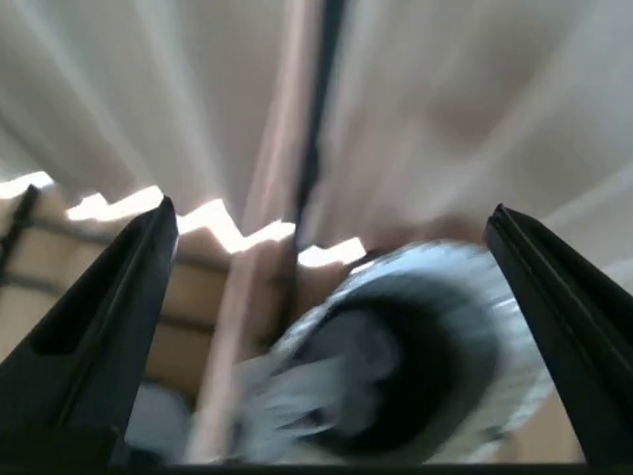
- Tell me how far into the scene the spot at [277, 126] sits, measured from the camera.
- 64.7 cm
- Which one is closer to the lens, the spot at [106, 74] or the spot at [276, 174], in this image?
- the spot at [106, 74]
- What's the distance from my viewpoint to the spot at [161, 38]?
- 50.0 cm
- what depth is the spot at [346, 70] at
- 49.8 cm
